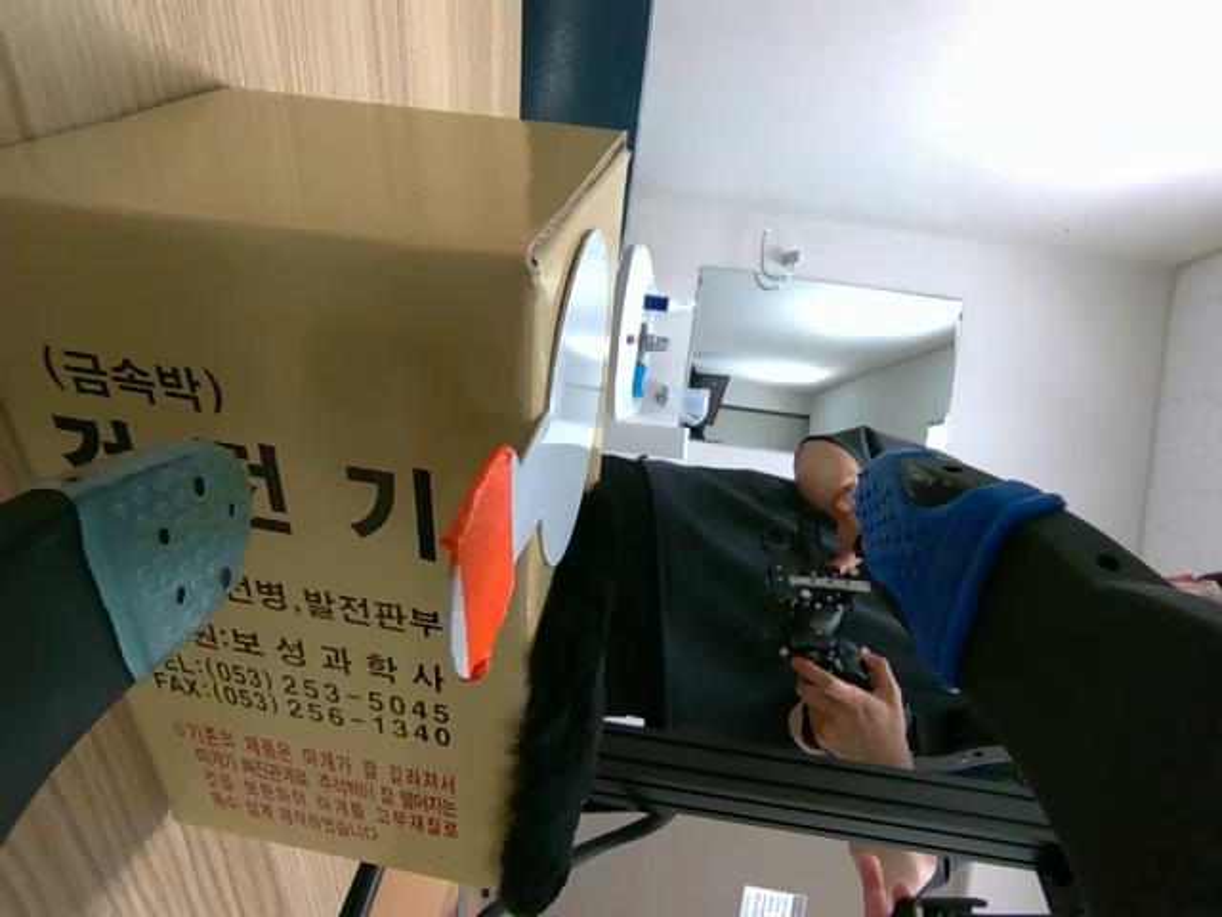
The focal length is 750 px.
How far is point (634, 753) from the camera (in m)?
0.816
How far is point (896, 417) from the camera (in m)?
2.993
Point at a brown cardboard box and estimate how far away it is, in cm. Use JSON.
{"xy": [316, 285], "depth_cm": 11.1}
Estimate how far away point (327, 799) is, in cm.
18.9
